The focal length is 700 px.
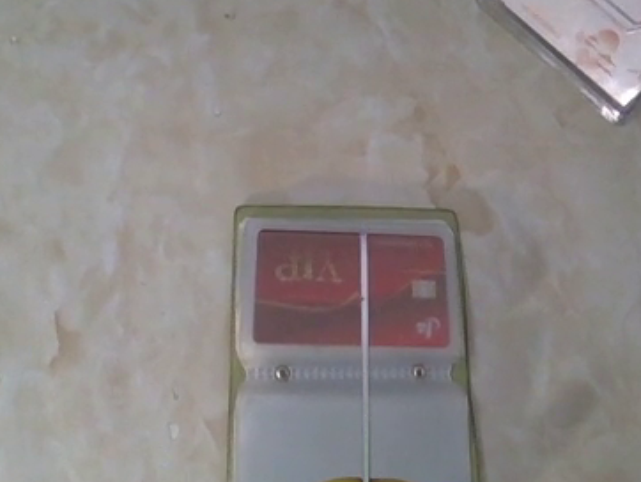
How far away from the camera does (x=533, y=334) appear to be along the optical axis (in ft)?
1.047

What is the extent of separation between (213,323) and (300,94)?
4.90 inches

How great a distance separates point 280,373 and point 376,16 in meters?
0.200

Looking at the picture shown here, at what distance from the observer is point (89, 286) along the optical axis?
1.028 ft

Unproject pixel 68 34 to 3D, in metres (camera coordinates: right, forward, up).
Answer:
(-0.126, 0.358, 0.104)

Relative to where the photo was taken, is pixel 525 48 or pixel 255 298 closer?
pixel 255 298

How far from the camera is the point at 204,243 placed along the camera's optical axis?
32.4 cm

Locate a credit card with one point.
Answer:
(365,351)

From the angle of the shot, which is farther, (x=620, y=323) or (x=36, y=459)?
(x=620, y=323)

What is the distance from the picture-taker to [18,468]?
11.21 inches

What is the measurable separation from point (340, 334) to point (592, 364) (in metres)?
0.120

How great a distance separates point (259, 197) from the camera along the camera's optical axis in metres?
0.334

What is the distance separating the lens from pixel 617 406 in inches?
12.21

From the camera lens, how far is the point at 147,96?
34.9cm

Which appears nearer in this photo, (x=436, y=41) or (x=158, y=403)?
(x=158, y=403)

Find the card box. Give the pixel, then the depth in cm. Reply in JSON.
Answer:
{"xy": [611, 101], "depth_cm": 36.1}

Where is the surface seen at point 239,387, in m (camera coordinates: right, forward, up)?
(-0.034, 0.297, -0.062)

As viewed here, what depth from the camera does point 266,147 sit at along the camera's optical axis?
1.127 feet

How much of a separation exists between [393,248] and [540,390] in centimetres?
9.3
